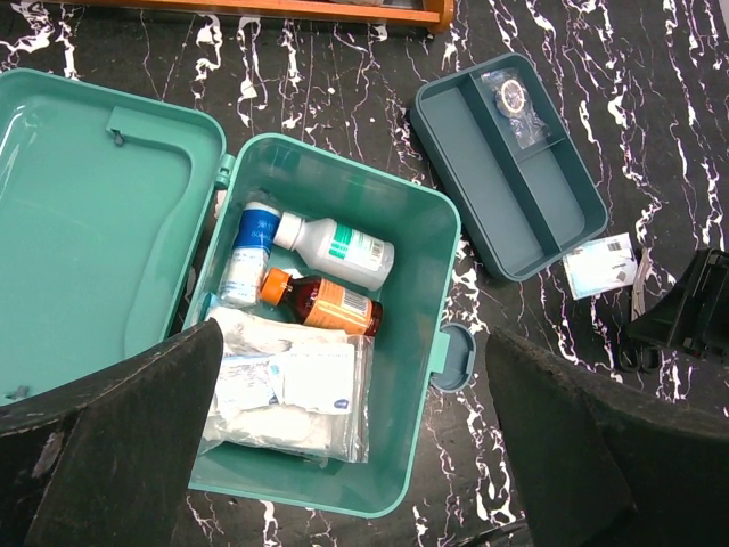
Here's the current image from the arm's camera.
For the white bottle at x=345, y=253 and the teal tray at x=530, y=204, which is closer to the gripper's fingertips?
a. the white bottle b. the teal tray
a
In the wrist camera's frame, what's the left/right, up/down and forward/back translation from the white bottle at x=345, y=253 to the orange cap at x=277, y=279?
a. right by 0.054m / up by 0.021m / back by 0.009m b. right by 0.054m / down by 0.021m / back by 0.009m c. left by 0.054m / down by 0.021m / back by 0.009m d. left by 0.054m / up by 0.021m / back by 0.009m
c
